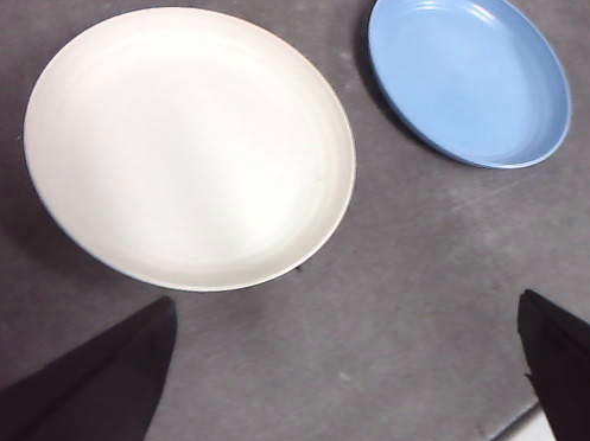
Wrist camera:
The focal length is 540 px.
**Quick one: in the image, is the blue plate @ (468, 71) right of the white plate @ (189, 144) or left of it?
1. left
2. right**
2. right

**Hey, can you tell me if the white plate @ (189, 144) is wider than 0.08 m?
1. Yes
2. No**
1. Yes

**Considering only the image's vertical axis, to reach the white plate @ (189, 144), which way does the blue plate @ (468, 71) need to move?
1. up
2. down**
2. down

